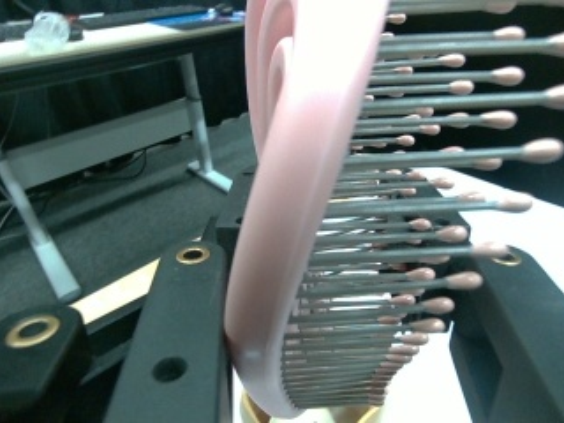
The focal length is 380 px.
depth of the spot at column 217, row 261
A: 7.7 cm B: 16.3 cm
A
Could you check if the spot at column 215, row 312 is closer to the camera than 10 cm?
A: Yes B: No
A
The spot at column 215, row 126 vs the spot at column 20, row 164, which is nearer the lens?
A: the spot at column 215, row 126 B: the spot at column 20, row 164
B
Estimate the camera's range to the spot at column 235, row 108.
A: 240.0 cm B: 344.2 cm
A
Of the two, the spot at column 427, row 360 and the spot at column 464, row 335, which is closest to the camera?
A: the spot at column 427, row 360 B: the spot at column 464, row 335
B
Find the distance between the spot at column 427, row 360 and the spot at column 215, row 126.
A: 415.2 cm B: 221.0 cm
B
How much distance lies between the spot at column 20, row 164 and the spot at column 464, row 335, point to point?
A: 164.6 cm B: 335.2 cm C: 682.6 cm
A
